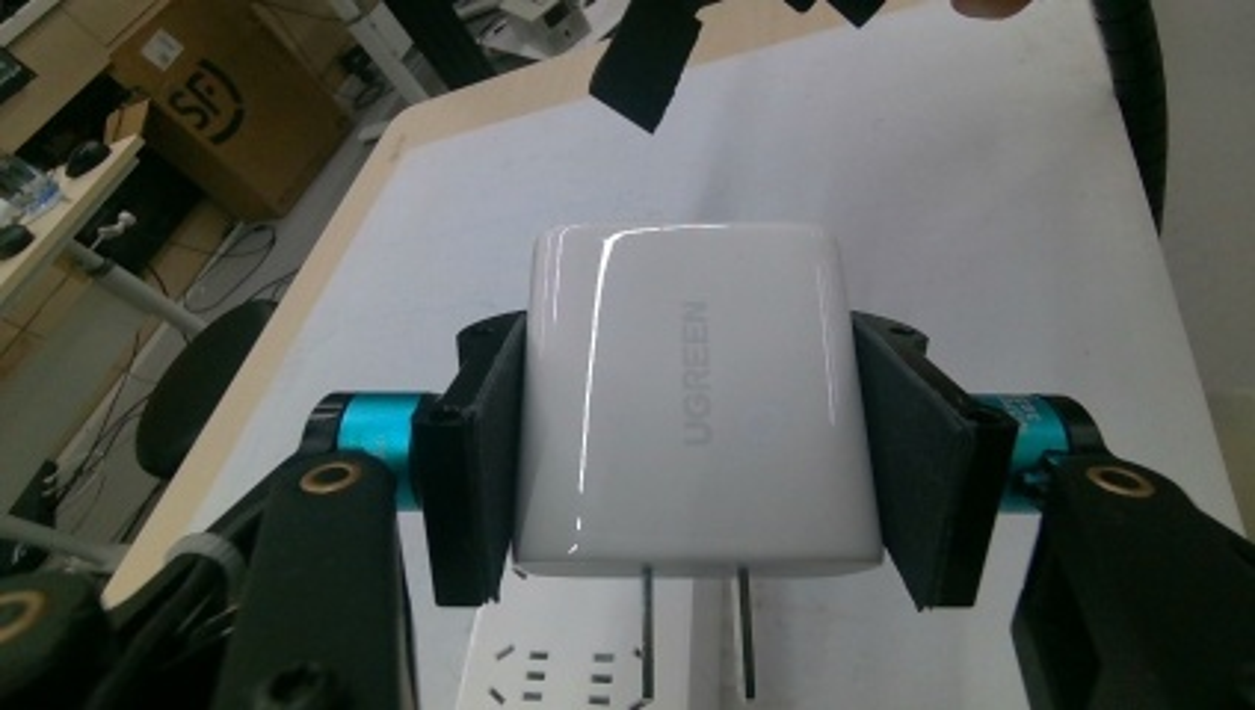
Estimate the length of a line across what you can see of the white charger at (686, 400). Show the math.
Real span ~ 4.7 cm
Opposite edges: (525, 400), (859, 400)
Span in the image = 859 - 525 = 334 px
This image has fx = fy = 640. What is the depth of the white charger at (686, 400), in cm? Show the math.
Distance from the camera = focal length * real span / span in the image = 640 * 4.7 / 334 = 9.0 cm
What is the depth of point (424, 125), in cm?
63.1
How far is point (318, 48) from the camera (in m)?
2.530
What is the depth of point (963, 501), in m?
0.070
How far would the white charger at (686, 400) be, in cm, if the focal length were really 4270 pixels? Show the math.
Distance from the camera = focal length * real span / span in the image = 4270 * 4.7 / 334 = 60.1 cm
